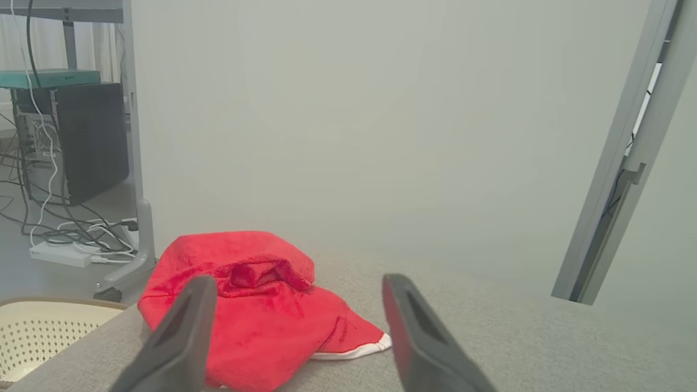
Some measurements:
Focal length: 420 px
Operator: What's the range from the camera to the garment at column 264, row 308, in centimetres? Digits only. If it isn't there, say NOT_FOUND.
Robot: 34.2
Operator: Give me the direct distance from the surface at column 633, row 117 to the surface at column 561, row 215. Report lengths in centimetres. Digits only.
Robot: 17.9
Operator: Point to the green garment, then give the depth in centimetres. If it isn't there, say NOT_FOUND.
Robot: NOT_FOUND
